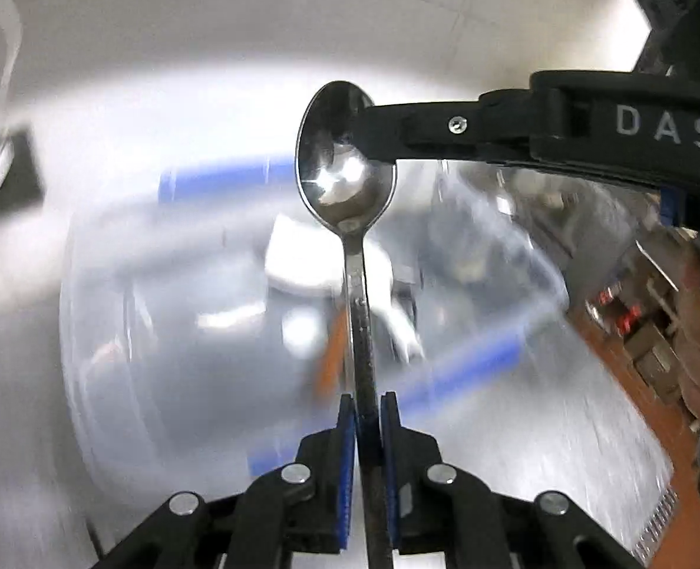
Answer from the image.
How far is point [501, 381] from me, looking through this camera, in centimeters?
38.0 centimeters.

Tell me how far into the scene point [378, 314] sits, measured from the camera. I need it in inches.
15.3 inches.

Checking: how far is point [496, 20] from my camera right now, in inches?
15.1 inches.

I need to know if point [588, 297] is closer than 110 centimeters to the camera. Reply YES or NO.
YES.

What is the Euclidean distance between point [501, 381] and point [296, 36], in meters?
0.441 meters.

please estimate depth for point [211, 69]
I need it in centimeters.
30.4 centimeters.

